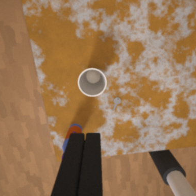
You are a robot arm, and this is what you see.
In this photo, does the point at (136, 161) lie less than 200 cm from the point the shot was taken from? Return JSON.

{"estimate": true}

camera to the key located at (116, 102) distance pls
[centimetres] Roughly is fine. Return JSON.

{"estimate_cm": 50}

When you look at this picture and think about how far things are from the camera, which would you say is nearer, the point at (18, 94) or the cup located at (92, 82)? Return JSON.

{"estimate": "cup located at (92, 82)"}

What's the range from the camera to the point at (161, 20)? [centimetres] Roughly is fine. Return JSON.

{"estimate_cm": 44}

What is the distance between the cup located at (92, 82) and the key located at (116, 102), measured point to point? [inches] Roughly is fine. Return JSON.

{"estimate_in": 4}

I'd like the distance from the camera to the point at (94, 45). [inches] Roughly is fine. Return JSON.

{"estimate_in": 18}

